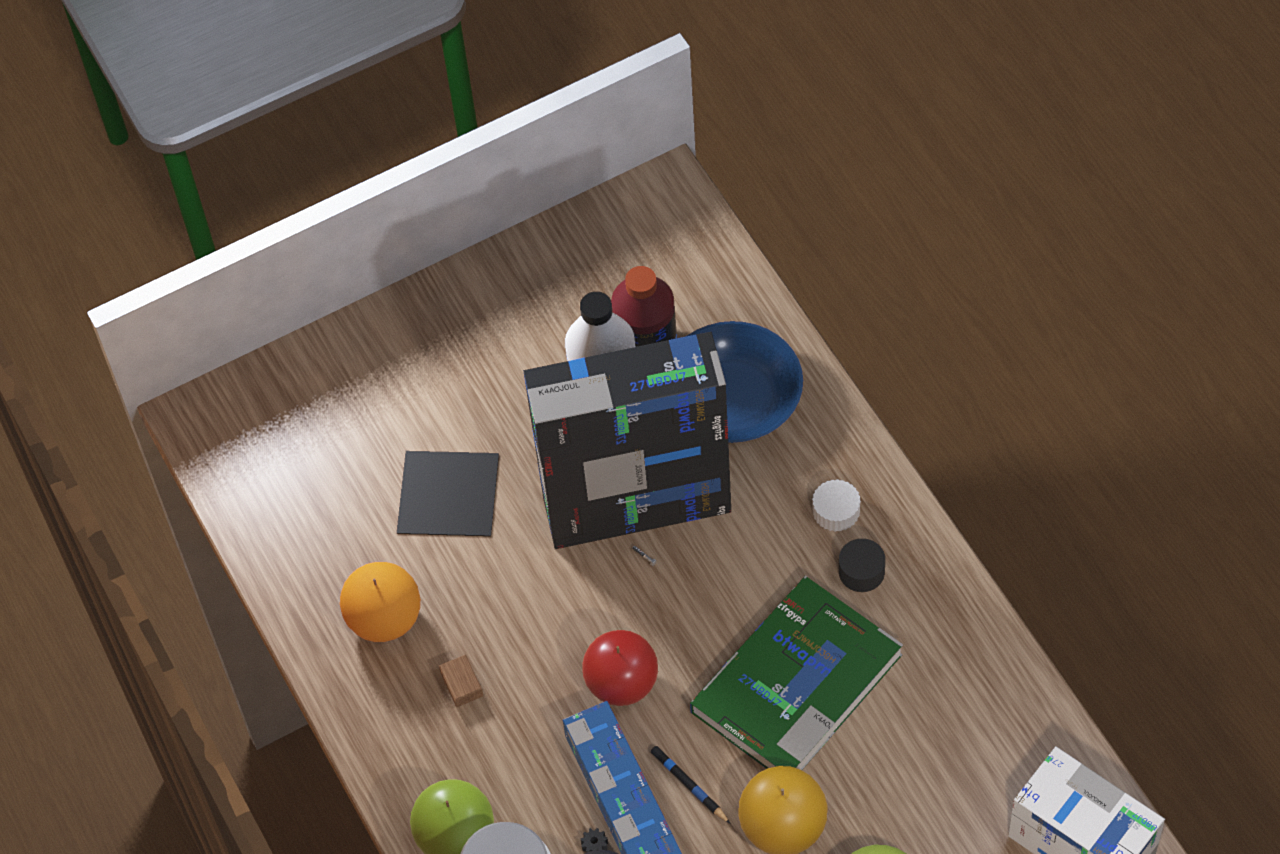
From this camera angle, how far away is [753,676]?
2783 mm

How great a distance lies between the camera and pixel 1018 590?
375.5 centimetres

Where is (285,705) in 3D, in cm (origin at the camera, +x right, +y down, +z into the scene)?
(-43.3, 34.0, 364.1)

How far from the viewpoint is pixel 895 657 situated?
9.191 ft

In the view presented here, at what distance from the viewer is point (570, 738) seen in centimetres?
274.9

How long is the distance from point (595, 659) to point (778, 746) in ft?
0.613

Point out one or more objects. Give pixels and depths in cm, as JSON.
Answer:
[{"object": "cap", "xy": [836, 505], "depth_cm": 287.3}, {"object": "box", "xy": [631, 439], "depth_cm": 274.0}]

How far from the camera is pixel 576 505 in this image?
111.11 inches

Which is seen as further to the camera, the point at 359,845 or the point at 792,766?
the point at 359,845

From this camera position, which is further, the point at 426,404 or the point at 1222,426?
the point at 1222,426

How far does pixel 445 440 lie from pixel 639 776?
0.432 meters

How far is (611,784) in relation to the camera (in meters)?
2.716

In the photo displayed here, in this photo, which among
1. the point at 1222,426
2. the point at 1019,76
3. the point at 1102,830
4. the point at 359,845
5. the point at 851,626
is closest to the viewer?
the point at 1102,830

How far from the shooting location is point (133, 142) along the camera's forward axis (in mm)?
4181

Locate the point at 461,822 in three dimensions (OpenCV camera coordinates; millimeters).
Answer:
(-160, 355, 2674)

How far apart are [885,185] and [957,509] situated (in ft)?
1.687

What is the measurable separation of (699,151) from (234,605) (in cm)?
108.3

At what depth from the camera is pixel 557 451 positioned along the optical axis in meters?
2.731
